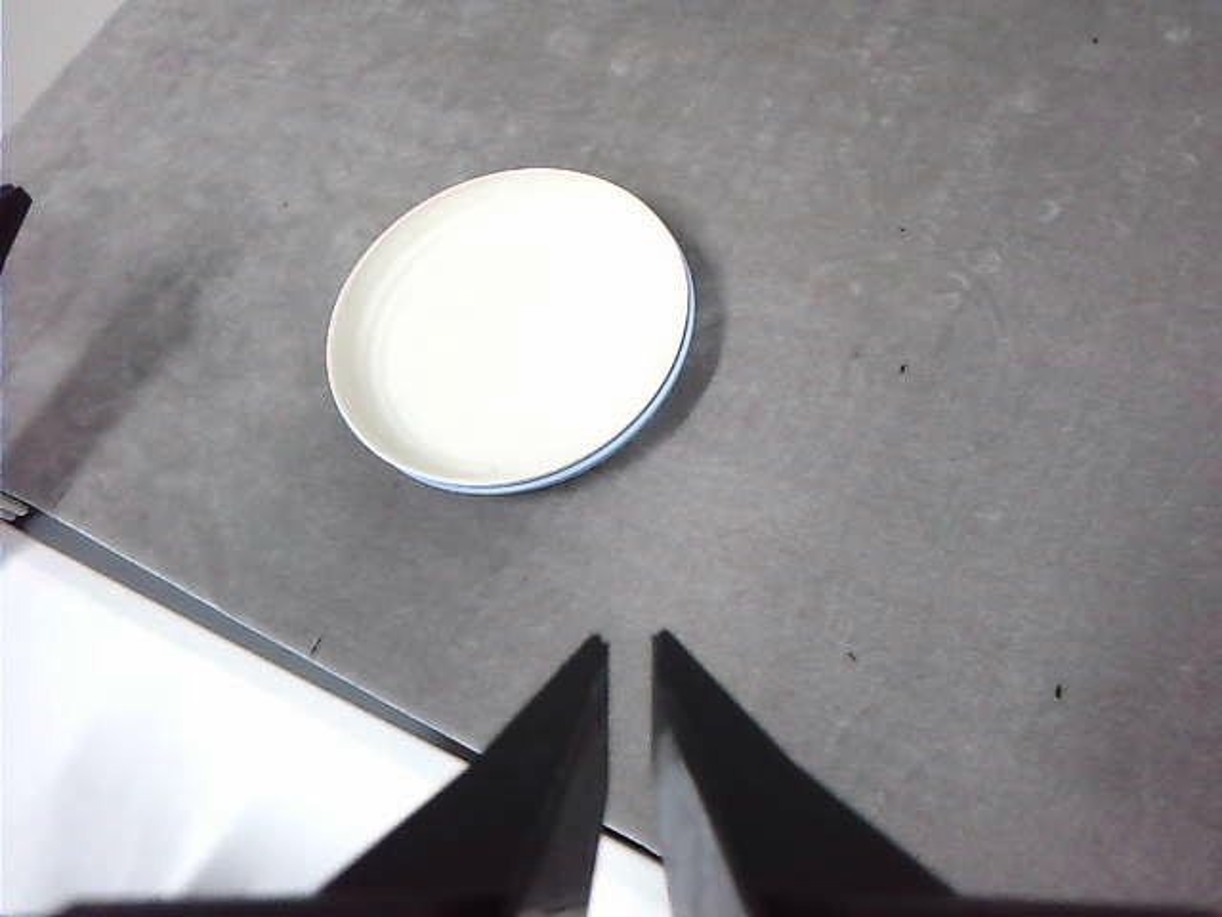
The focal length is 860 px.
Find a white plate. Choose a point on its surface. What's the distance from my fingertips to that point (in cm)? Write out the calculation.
Where the fingertips would meet: pixel (633, 662), depth ≈ 12.3 cm
White plate: pixel (510, 333), depth ≈ 48.6 cm
Ahead = object depth - fingertip depth = 48.6 - 12.3 = 36.3 cm
Right of the fingertips ≈ -6.6 cm
Down from the fingertips ≈ -9.9 cm
Distance = √(ahead² + right² + down²) = √(36.3² + (-6.6)² + (-9.9)²) = 38.2 cm
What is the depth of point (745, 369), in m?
0.451
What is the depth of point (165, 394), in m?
0.548
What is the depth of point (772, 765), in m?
0.085
